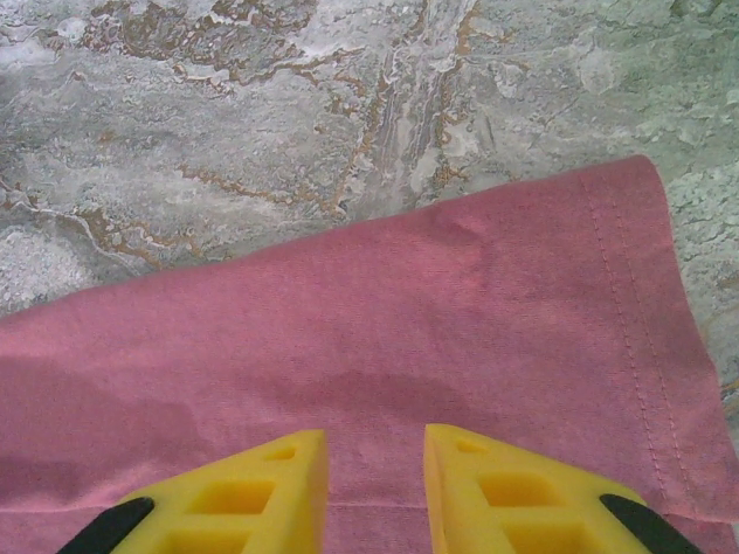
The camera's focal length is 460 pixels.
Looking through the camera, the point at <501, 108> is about 161 millimeters away.
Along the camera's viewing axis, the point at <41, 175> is 215 millimeters out.
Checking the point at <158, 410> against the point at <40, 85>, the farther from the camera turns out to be the point at <40, 85>.
